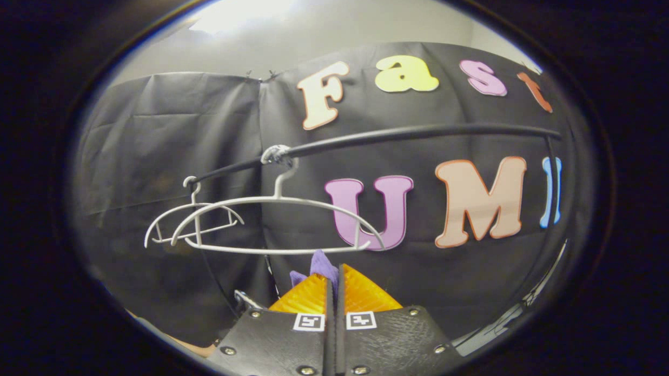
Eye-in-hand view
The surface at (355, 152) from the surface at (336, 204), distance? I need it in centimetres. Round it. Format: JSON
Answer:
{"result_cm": 22}
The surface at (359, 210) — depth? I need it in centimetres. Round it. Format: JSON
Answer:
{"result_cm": 57}
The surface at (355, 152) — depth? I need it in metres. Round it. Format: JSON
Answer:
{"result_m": 0.57}
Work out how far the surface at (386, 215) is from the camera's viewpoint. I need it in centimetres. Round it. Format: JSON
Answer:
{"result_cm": 53}
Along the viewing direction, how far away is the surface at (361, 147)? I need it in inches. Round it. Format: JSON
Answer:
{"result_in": 22}
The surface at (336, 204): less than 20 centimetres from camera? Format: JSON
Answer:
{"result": false}
